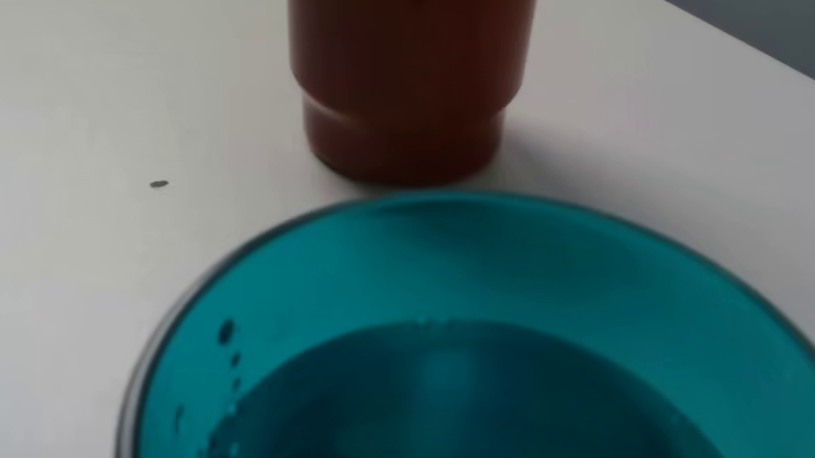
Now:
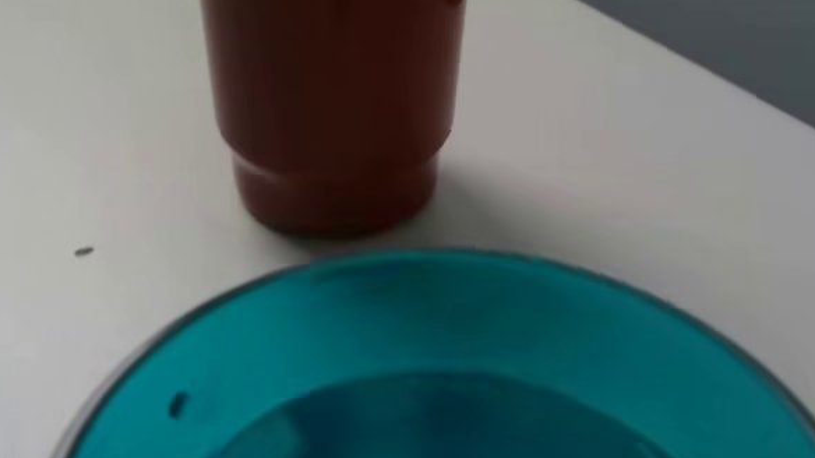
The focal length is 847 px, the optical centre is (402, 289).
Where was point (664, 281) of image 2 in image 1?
[726, 245]
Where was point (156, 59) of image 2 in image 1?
[230, 15]
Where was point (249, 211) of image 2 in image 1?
[316, 155]
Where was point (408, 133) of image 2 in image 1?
[480, 82]
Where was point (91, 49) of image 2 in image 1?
[168, 3]
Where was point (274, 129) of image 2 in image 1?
[350, 69]
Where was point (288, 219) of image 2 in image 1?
[355, 164]
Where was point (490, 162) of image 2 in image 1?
[554, 126]
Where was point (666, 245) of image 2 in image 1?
[728, 212]
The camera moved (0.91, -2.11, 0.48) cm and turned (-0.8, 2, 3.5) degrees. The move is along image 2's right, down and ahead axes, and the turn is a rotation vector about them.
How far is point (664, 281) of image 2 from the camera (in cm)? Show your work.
Same point in image 1: (726, 245)
Lens distortion: small
Corrected for the turn = (726, 245) rotated by (0.8, -2, -3.5) degrees = (689, 215)
Shift in y = 215 - 281 = -66 px
Pixels from centre = 215 - 289 = -74 px
Depth = (focal length · move down - pixels from centre · move ahead) / shift = (847 · (-2.11) - (-74) · 0.48) / (-66) = (-1787.17 - (-35.52)) / (-66) = -1751.65 / (-66) = 26.5 cm
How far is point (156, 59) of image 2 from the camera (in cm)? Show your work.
Same point in image 1: (230, 15)
Lens distortion: small
Corrected for the turn = (230, 15) rotated by (0.8, -2, -3.5) degrees = (181, 12)
Shift in y = 12 - 59 = -47 px
Pixels from centre = 12 - 289 = -277 px
Depth = (focal length · move down - pixels from centre · move ahead) / shift = (847 · (-2.11) - (-277) · 0.48) / (-47) = (-1787.17 - (-132.96)) / (-47) = -1654.21 / (-47) = 35.2 cm
